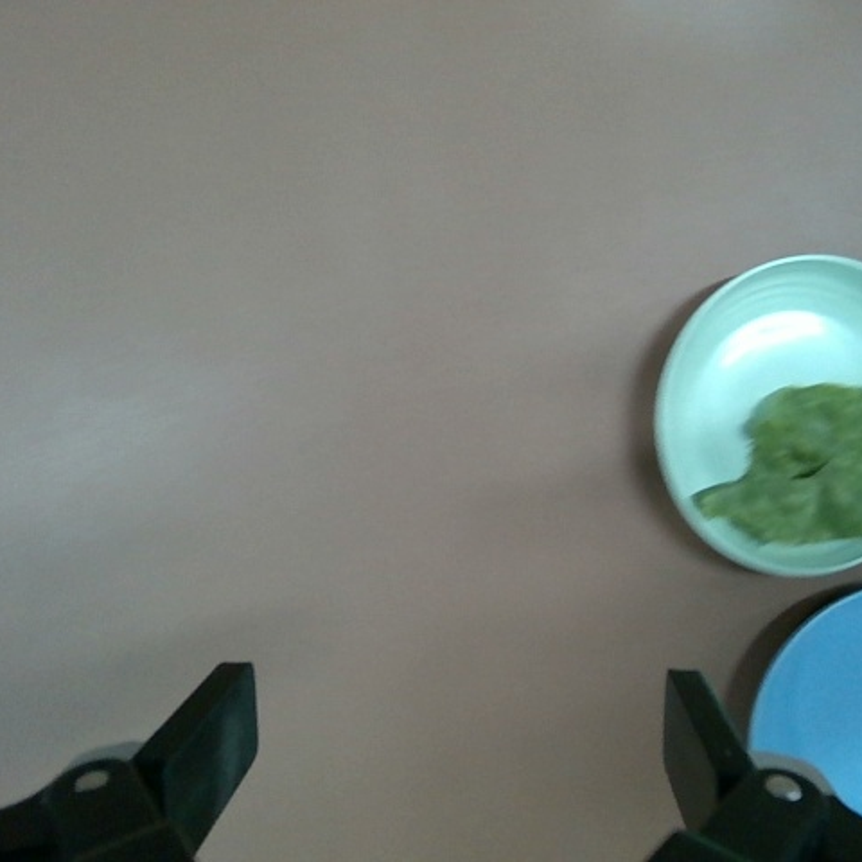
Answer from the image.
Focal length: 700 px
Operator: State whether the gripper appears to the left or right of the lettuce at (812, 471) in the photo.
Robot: left
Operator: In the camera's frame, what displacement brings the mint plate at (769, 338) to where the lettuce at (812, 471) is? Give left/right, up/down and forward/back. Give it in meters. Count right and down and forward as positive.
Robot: (0.026, 0.087, -0.005)
